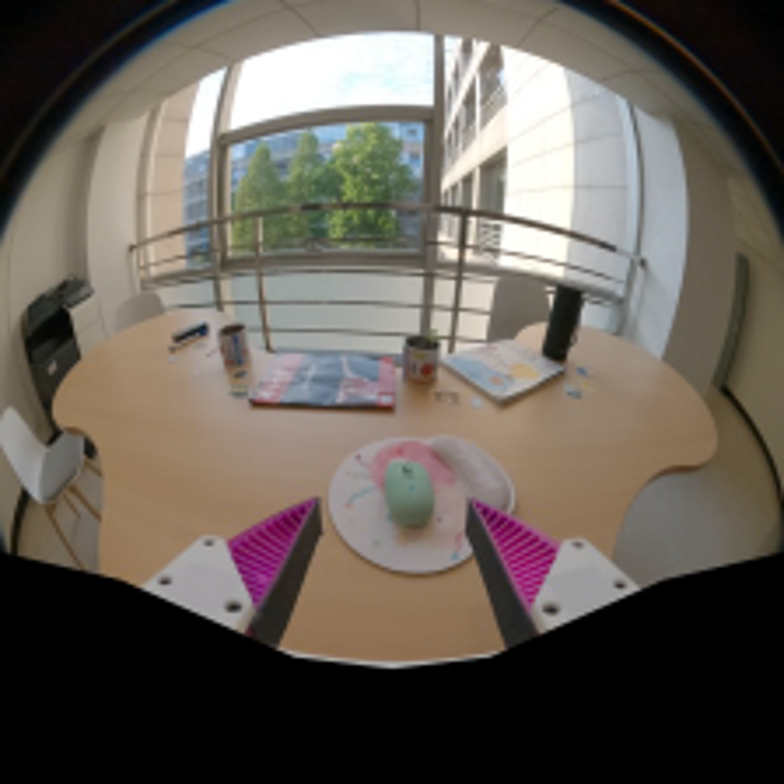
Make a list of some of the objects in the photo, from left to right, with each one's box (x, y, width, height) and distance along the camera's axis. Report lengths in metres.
- tin can: [217, 322, 31, 46]; 0.630 m
- red gray magazine: [248, 354, 148, 56]; 0.610 m
- white round plate: [329, 438, 143, 136]; 0.383 m
- tin can: [402, 336, 39, 49]; 0.583 m
- white computer mouse: [427, 434, 87, 80]; 0.391 m
- white chair: [486, 276, 64, 67]; 1.411 m
- black cylindrical bottle: [542, 287, 42, 73]; 0.689 m

